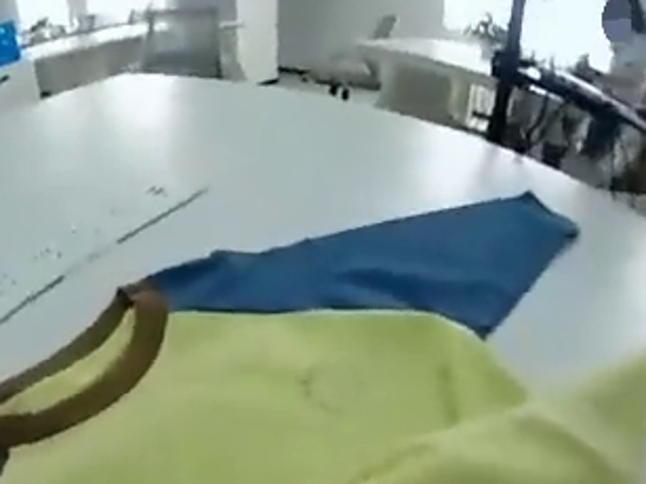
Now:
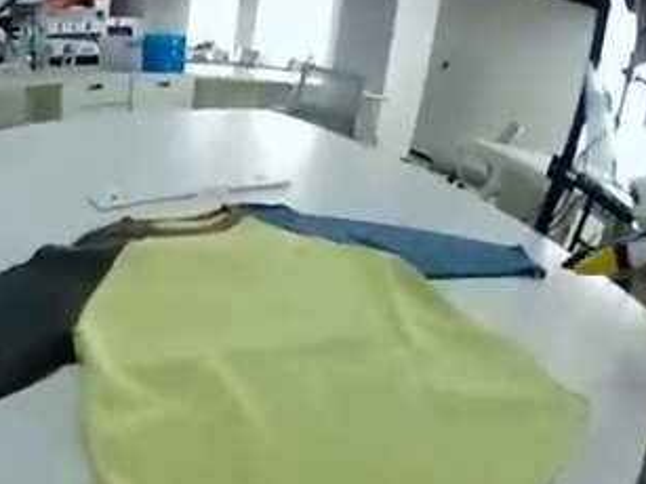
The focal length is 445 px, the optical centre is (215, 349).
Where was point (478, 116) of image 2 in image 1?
[345, 17]
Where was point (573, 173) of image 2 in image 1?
[533, 71]
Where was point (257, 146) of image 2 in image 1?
[130, 127]
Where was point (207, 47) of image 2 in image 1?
[41, 26]
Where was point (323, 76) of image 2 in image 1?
[170, 19]
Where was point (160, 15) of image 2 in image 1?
out of view
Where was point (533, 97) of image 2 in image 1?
out of view
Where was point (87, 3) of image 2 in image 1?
out of view
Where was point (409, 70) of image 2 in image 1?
out of view
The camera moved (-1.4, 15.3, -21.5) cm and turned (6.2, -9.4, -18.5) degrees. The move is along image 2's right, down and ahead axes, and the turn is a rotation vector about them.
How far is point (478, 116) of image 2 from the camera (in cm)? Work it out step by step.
Match in image 1: (345, 17)
Lens distortion: too large to triangulate
Depth by eye: about 375.5 cm
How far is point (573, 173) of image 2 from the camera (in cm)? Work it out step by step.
Match in image 1: (533, 71)
Lens distortion: too large to triangulate
Depth by eye: about 68.7 cm
